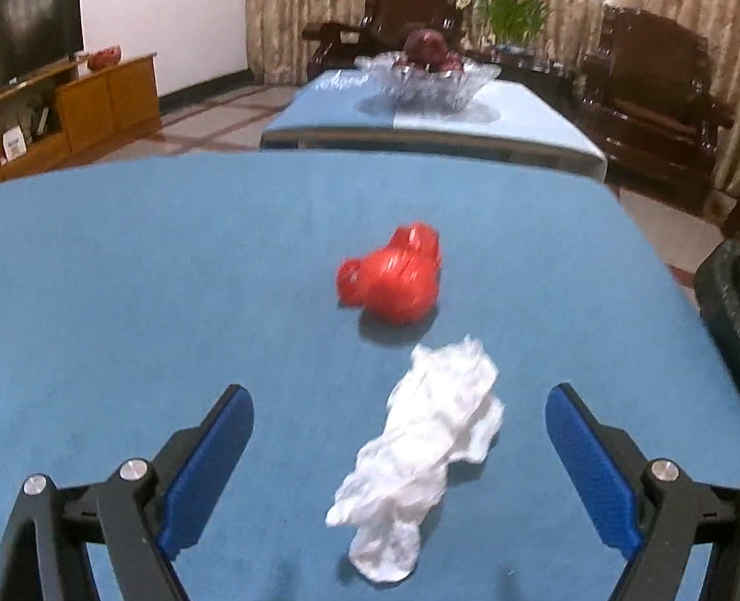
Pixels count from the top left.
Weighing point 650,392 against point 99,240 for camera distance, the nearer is point 650,392.
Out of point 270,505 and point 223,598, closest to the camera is point 223,598.
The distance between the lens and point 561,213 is 383 millimeters.
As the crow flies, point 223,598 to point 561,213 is 436 millimeters.
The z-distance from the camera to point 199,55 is 2827 millimeters.
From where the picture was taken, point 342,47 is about 2185 millimeters away.
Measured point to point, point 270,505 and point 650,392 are 240 millimeters apart.
